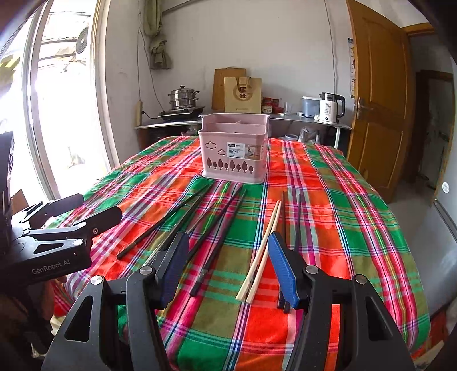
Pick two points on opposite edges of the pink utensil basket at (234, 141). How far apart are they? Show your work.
True size: about 14.5 cm
Edge pixels: (200, 145), (266, 149)
Size in the image = sqrt((266 - 200)^2 + (149 - 145)^2) = 66 px
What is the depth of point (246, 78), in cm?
120.3
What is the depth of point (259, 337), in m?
0.124
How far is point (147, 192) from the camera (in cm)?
35.9
